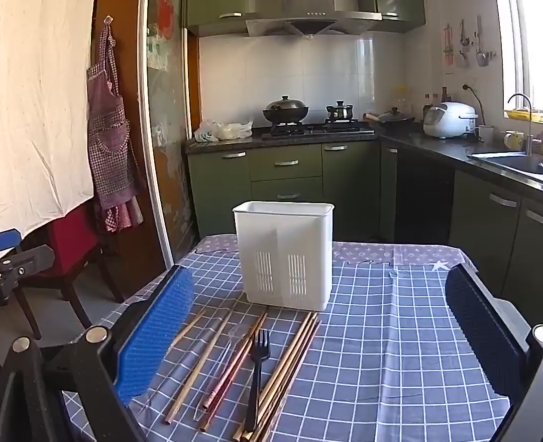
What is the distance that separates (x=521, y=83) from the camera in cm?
116.5

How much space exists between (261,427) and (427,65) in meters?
2.410

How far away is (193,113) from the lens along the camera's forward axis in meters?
2.163

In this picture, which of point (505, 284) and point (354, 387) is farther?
point (505, 284)

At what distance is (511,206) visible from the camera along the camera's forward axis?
74.2 cm

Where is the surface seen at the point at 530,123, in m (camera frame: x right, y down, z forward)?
(1.171, -0.413, 0.990)

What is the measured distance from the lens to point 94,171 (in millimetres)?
1297

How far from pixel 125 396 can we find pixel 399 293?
486 millimetres

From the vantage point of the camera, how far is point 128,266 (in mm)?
1646

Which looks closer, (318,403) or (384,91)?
(318,403)

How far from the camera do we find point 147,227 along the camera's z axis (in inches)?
59.62

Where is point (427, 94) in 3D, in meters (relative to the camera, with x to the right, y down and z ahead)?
(1.144, -0.925, 1.948)

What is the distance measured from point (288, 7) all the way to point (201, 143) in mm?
1141

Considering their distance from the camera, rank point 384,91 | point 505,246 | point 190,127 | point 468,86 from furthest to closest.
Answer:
1. point 384,91
2. point 190,127
3. point 468,86
4. point 505,246

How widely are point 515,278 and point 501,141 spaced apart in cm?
98.2

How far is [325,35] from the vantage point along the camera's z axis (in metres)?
2.120

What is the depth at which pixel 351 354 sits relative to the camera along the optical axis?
37.2cm

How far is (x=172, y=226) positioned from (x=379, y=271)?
4.495 ft

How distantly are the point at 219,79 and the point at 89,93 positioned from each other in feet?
4.056

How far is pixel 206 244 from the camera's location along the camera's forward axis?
743 millimetres

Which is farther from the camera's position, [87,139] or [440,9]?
[440,9]

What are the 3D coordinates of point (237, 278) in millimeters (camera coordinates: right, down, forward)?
(-66, 111, 588)

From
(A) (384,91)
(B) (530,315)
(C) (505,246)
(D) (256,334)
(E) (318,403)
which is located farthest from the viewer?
(A) (384,91)
